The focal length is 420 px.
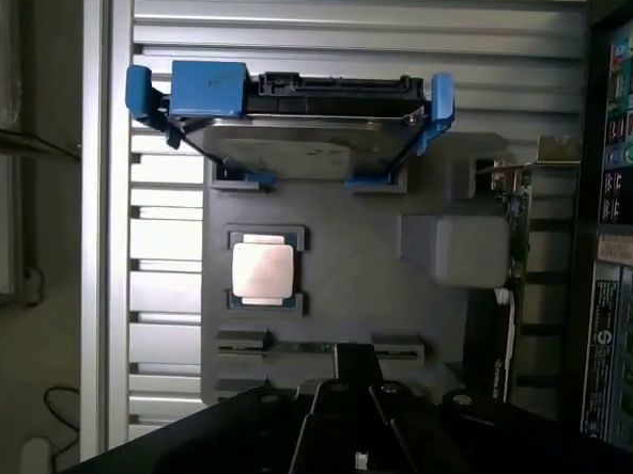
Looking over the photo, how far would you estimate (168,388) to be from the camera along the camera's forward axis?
0.321 metres

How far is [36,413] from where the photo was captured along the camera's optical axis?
3.989ft

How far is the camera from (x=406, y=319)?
30.4 centimetres

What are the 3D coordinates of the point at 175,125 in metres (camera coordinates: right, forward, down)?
(-0.057, 0.172, -0.046)

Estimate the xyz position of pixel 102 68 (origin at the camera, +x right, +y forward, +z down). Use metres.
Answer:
(-0.159, 0.312, -0.125)

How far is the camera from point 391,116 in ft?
0.503

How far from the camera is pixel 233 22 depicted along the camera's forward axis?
30.9 centimetres

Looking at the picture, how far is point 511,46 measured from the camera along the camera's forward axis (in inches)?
11.89

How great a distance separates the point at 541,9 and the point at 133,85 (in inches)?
11.72

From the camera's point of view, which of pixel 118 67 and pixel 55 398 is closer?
pixel 118 67

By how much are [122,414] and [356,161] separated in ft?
0.869

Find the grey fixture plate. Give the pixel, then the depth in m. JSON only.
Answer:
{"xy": [354, 265], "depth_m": 0.304}

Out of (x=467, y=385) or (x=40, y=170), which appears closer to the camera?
(x=467, y=385)

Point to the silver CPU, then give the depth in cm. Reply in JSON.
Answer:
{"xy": [264, 271], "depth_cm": 29.2}

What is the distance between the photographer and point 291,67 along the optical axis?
308 mm

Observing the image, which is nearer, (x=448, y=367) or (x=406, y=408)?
(x=406, y=408)

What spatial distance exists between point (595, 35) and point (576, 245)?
0.143 m

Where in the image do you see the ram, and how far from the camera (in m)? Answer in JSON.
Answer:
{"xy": [315, 348], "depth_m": 0.307}

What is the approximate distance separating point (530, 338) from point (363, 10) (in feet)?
0.898

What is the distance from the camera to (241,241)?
29.5cm
